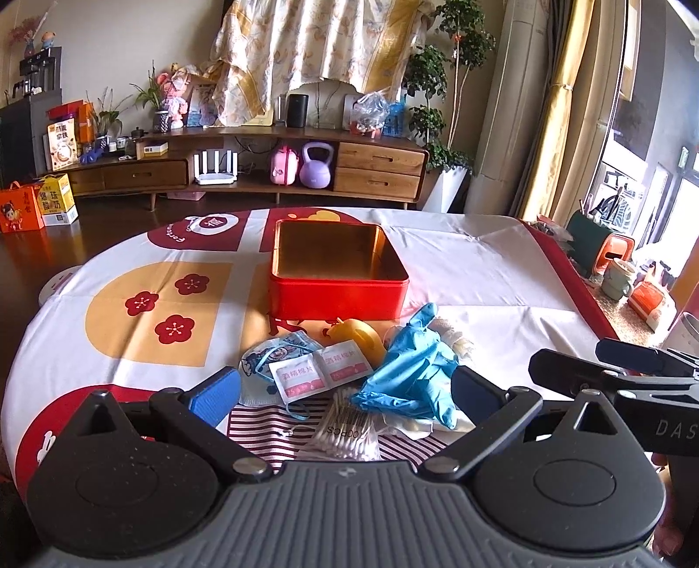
Looking at this photo, would you say point (299, 221) is nearer to the camera than point (344, 216)? Return a boolean. Answer: True
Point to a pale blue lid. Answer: This photo doesn't show any pale blue lid.
From point (102, 164), how far is point (84, 327), in centimeters? A rough figure will do. Tell me briefly. Answer: Approximately 172cm.
